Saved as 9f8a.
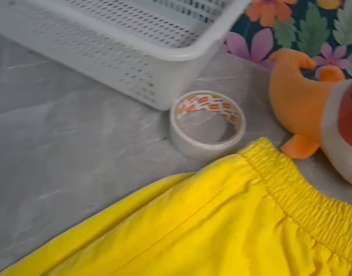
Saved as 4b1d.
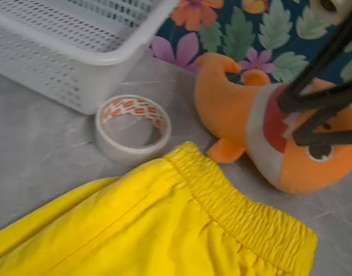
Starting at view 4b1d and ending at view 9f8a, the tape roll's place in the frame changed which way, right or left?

right

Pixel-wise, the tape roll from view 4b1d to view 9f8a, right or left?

right

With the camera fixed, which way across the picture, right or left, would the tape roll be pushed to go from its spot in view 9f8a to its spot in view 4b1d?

left

